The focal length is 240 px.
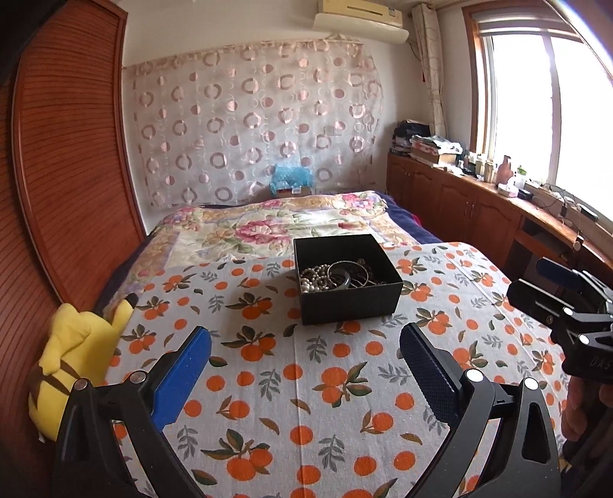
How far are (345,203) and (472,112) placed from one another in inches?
57.22

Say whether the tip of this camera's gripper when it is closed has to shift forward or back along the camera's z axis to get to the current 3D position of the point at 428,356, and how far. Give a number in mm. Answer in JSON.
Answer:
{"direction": "back", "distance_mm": 49}

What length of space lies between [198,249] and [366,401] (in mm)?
1024

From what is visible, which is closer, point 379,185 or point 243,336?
point 243,336

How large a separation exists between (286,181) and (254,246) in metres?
1.178

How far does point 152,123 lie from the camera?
58.69 inches

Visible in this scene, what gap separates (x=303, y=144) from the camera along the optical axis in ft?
6.439

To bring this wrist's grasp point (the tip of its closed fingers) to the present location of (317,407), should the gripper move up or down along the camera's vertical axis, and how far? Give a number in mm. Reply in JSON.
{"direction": "down", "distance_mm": 112}

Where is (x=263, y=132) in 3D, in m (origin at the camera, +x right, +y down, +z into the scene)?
(-0.371, -1.120, 1.819)

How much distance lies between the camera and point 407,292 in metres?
0.339

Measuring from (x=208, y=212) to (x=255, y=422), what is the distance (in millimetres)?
1375

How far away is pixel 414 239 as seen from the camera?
41.84 inches

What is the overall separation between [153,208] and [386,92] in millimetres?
2527

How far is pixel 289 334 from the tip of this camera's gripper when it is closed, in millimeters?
164

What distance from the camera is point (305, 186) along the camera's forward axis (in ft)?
6.455

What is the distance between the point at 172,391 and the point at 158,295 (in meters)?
0.338

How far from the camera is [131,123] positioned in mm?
1415

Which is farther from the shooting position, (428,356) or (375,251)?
(375,251)

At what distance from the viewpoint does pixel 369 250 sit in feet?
1.232

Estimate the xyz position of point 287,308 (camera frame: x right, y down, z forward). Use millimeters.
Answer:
(-26, 66, 321)

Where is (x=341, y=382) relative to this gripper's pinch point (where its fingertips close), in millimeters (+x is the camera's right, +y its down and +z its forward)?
(38, 95, 95)

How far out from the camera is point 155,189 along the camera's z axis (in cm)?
181.5

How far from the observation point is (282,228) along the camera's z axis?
3.912 ft

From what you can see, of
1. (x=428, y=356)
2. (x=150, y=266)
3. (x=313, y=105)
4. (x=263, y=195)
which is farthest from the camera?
(x=263, y=195)

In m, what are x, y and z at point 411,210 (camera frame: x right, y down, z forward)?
(0.944, -0.447, 1.941)

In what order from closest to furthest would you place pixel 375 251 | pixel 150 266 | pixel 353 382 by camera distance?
pixel 353 382
pixel 375 251
pixel 150 266

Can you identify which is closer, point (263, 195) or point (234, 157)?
point (234, 157)
